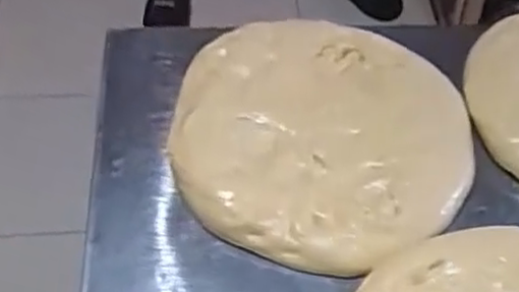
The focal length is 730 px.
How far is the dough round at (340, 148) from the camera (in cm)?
66.4
